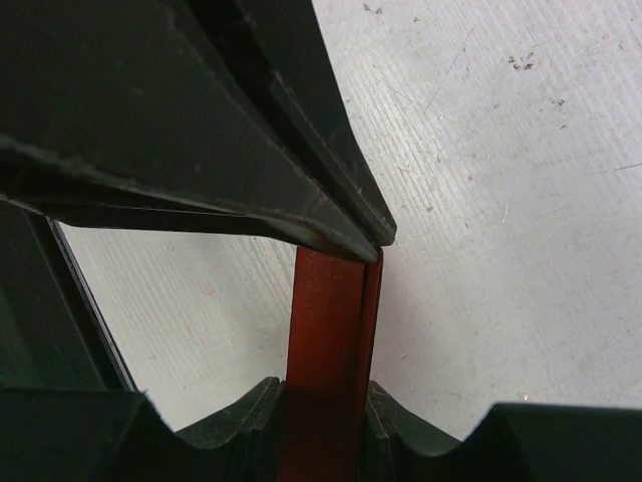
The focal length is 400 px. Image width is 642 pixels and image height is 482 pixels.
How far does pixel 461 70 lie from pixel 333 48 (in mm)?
66

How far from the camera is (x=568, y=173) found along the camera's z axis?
0.188 m

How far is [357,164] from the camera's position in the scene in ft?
0.292

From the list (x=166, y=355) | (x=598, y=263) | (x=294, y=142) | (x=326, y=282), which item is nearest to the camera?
(x=294, y=142)

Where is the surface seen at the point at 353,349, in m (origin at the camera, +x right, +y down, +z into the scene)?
(0.011, 0.034, 0.123)

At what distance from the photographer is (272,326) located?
0.699ft

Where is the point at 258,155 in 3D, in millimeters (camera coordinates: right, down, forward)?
(-9, -13, 61)

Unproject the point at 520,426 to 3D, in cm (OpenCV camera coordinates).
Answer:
(1.8, 1.6, 3.4)

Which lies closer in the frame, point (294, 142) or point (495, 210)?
point (294, 142)

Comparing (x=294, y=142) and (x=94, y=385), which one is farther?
(x=94, y=385)

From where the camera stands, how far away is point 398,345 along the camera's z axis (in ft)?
0.665

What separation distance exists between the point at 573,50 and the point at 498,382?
165 mm

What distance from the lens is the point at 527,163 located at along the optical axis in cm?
19.1

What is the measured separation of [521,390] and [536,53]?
0.540 feet

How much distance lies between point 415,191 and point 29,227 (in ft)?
0.740

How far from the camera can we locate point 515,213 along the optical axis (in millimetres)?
192

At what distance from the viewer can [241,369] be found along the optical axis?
0.216m

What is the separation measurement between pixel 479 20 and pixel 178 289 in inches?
8.29

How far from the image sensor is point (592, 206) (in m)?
0.187

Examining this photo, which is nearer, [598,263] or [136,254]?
[598,263]

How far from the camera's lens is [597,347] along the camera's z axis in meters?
0.188

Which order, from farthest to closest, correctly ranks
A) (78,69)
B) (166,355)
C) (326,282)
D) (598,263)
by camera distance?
(166,355) > (598,263) > (326,282) > (78,69)

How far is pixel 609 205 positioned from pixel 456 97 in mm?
89
